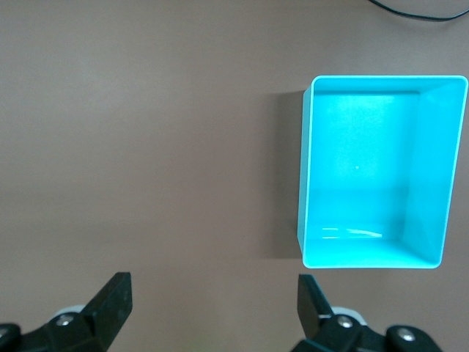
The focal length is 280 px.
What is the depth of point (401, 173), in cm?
56.0
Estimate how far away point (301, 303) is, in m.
0.139
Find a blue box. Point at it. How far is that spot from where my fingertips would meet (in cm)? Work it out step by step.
Where the fingertips would meet: pixel (217, 280), depth ~ 16.4 cm
Blue box: pixel (379, 135), depth ~ 54.6 cm
Forward = object depth - fingertip depth = 54.6 - 16.4 = 38.2 cm
Right of the fingertips ~ 28.9 cm
Down from the fingertips ~ -14.1 cm
Distance = sqrt(forward**2 + right**2 + down**2) = sqrt(38.2**2 + 28.9**2 + (-14.1)**2) = 49.9 cm
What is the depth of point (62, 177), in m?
0.570
